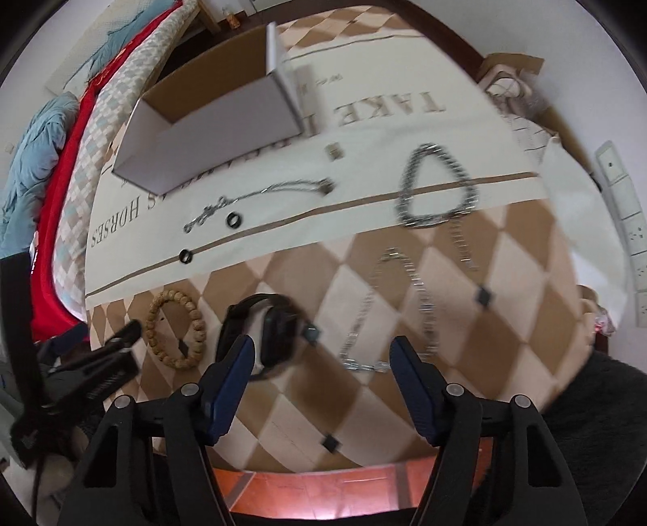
line length the open white box @ <210, 134> to the diamond-pattern cloth @ <506, 259>: 24.4 cm.
line length pixel <250, 459> to pixel <470, 388>: 18.1 cm.
line length pixel <502, 337> to pixel <335, 112>: 22.4 cm.
